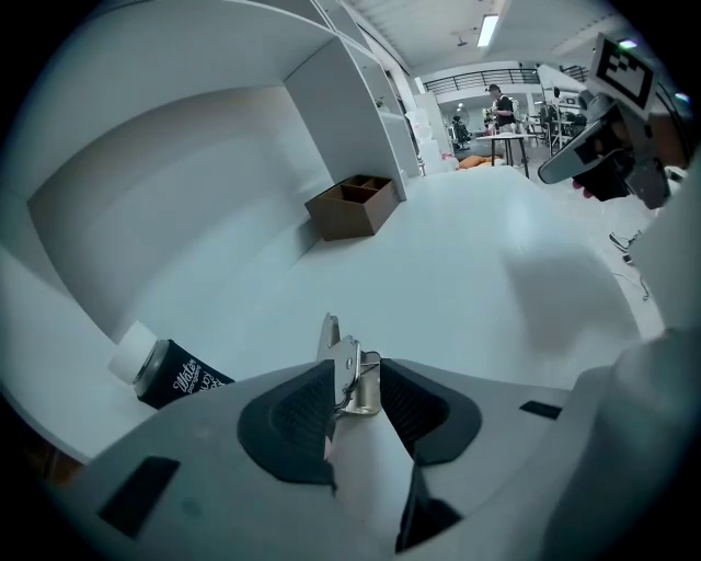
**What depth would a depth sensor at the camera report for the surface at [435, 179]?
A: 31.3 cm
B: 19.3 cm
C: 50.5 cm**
C

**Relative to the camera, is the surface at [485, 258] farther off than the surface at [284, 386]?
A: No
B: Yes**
B

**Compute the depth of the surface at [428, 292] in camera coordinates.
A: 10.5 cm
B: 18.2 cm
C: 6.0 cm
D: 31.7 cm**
B

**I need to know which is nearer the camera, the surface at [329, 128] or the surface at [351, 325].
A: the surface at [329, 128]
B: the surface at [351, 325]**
B

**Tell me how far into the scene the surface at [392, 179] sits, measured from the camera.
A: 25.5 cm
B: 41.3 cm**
B

